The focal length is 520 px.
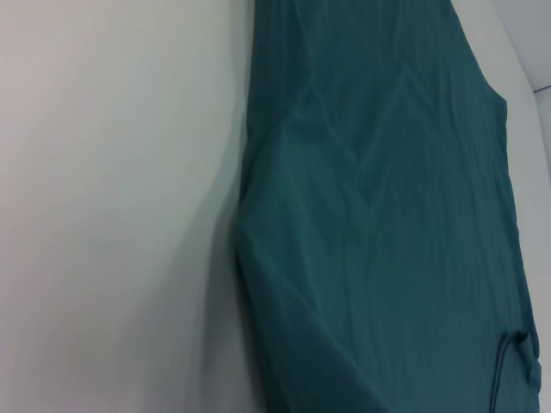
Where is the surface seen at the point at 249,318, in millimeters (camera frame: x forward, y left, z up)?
(224, 9, -47)

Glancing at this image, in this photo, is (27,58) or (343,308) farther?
(343,308)

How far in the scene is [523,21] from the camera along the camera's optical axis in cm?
98.4

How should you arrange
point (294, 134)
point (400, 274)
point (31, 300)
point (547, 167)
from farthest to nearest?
point (547, 167) > point (400, 274) > point (294, 134) > point (31, 300)

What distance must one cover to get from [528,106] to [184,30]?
95.1 cm

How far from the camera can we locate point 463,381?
1.329 feet

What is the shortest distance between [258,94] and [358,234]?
10.9 cm

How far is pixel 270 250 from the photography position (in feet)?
0.766

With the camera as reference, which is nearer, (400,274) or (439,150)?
(400,274)

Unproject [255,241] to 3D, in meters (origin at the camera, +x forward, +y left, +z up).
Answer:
(0.227, 0.006, -0.014)

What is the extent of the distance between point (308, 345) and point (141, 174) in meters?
0.100

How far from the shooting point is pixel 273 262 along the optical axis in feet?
0.759

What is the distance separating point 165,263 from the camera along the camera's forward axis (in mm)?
194

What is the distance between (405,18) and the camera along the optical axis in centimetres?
51.1

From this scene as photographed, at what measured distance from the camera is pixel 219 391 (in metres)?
0.201

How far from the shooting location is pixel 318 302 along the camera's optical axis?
0.864ft

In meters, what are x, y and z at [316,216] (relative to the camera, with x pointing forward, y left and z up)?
(0.281, -0.025, -0.003)

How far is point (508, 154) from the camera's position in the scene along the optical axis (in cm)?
76.6

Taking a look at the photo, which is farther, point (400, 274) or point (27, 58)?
point (400, 274)

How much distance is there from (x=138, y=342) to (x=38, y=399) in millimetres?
37

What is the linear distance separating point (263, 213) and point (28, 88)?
0.109 m

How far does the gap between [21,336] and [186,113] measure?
0.113 metres

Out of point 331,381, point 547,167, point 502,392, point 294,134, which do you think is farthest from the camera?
point 547,167
